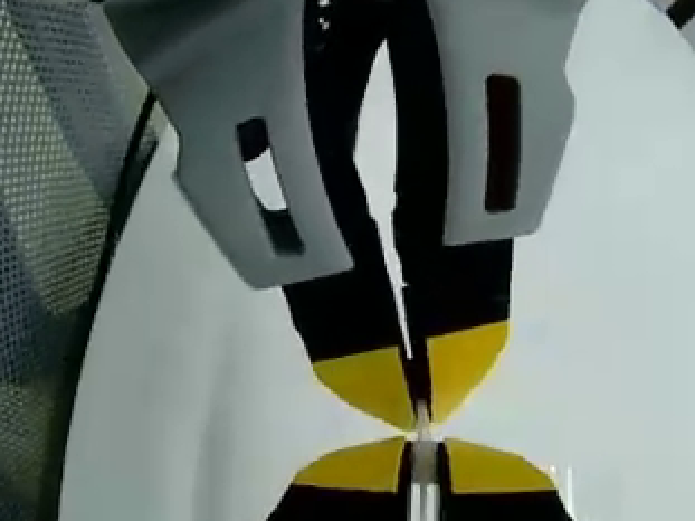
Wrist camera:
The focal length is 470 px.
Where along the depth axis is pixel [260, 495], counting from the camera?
around 0.18 m
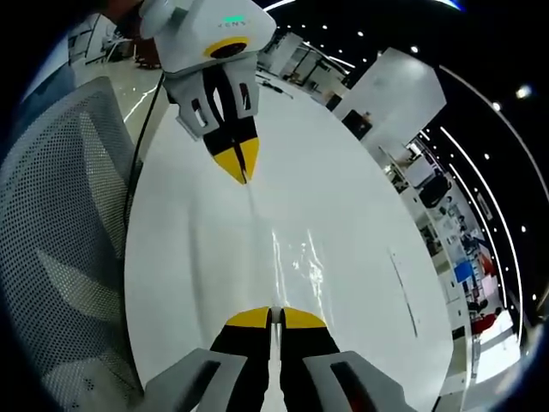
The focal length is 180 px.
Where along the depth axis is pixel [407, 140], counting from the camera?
around 1.96 m
